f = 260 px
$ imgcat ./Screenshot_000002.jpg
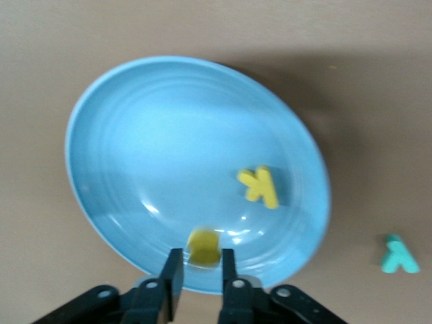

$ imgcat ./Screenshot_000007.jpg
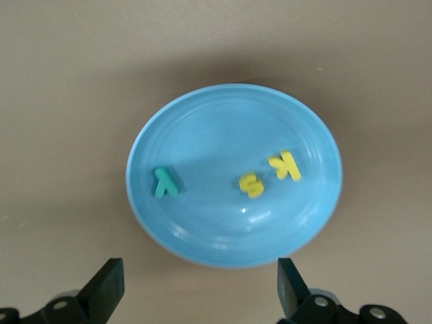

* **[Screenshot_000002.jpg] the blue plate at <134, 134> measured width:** 19.1 cm
